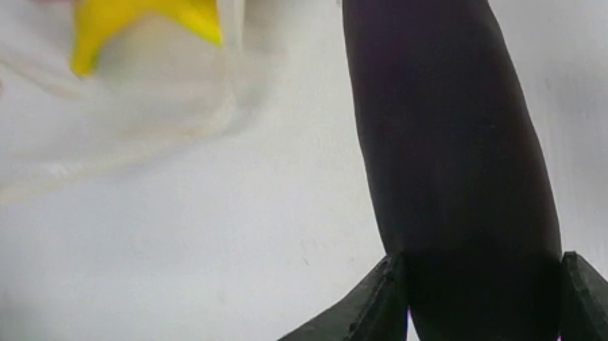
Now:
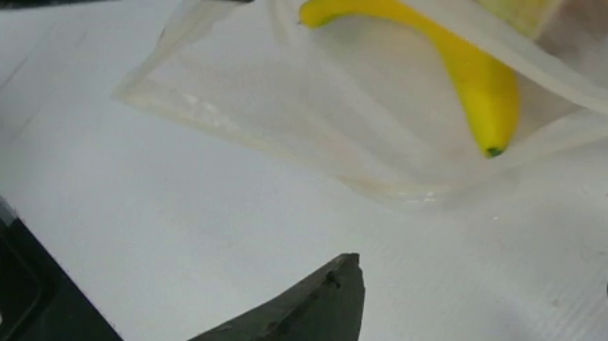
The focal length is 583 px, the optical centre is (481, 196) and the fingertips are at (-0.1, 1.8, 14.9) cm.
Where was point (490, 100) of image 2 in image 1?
[198, 11]
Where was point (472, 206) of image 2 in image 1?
[272, 91]
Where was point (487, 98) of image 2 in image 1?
[195, 11]
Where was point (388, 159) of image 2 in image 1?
[201, 110]
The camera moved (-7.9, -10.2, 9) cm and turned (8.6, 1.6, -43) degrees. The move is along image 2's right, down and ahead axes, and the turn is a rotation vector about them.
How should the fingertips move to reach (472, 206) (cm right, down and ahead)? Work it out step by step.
Same point in image 1: (272, 91)
Lens distortion: small
With the camera's turn undone = (272, 91) rotated by (-8.6, -1.6, 43) degrees = (356, 55)
Parallax in y = 55 - 206 = -151 px
Pixels from centre = 55 - 196 = -141 px
Depth = (focal length * move down - pixels from centre * move ahead) / parallax = (583 * (-10.2) - (-141) * 9) / (-151) = (-5946.6 - (-1269)) / (-151) = -4677.6 / (-151) = 31.0 cm
Right of the camera = (x - centre x) * depth / focal length = (472 - 481) * 31.0 / 583 = -0.5 cm
Down from the camera = (y - centre y) * depth / focal length = (206 - 196) * 31.0 / 583 = 0.5 cm
Offset = (right, down, depth) - fingertips = (-0.5, 0.5, 31.0) - (-0.1, 1.8, 14.9) = (-0.4, -1.3, 16.1) cm
Between the fingers? no
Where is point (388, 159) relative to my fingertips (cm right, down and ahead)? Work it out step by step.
Same point in image 1: (201, 110)
Lens distortion: small
With the camera's turn undone = (201, 110) rotated by (-8.6, -1.6, 43) degrees = (293, 21)
Parallax in y = 21 - 159 = -138 px
Pixels from centre = 21 - 196 = -175 px
Depth = (focal length * move down - pixels from centre * move ahead) / parallax = (583 * (-10.2) - (-175) * 9) / (-138) = (-5946.6 - (-1575)) / (-138) = -4371.6 / (-138) = 31.7 cm
Right of the camera = (x - centre x) * depth / focal length = (388 - 481) * 31.7 / 583 = -5.1 cm
Down from the camera = (y - centre y) * depth / focal length = (159 - 196) * 31.7 / 583 = -2.0 cm
Offset = (right, down, depth) - fingertips = (-5.1, -2.0, 31.7) - (-0.1, 1.8, 14.9) = (-5.0, -3.8, 16.8) cm
Between the fingers? no
